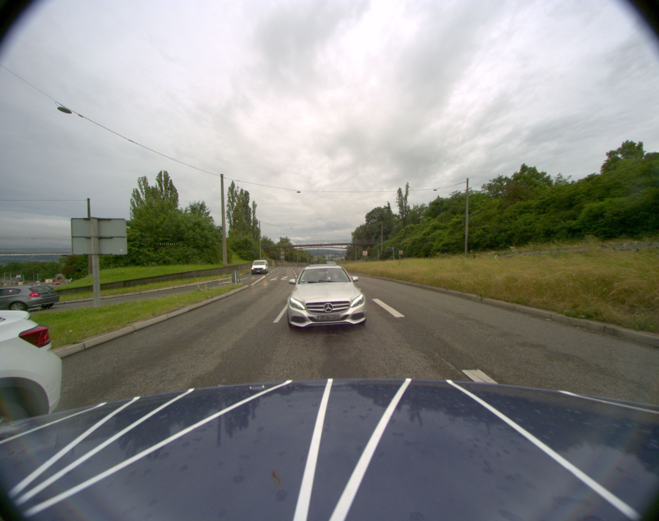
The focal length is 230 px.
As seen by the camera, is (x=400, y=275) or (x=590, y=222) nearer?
(x=400, y=275)

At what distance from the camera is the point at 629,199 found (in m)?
18.5

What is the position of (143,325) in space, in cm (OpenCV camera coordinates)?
(-497, 166, 613)

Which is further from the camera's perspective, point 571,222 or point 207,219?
point 207,219

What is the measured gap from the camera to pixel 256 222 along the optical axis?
235ft

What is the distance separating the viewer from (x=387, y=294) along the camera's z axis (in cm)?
1074

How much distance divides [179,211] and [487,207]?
50.3 meters

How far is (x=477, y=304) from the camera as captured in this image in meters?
7.83

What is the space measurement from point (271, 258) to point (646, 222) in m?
75.9

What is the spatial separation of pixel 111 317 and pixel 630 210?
31660mm

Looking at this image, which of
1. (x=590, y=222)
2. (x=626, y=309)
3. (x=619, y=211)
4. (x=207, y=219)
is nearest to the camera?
(x=626, y=309)

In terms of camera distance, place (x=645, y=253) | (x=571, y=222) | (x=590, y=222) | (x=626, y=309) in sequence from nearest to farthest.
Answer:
(x=626, y=309)
(x=645, y=253)
(x=590, y=222)
(x=571, y=222)

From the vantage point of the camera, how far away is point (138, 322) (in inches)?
256

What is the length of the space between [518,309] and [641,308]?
2121 mm

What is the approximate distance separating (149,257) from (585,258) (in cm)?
3481

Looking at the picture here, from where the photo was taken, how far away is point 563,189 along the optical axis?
26.4 m

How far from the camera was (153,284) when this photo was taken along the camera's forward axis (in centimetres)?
1930

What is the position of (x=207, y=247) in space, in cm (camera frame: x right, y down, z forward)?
(-1658, -208, 3101)

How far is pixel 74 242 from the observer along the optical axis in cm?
940

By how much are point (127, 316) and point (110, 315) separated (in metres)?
0.63

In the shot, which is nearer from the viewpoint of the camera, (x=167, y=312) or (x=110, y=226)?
(x=167, y=312)

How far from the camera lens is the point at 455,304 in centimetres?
804

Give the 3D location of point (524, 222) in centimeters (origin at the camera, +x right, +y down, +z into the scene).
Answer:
(2240, -462, 2672)
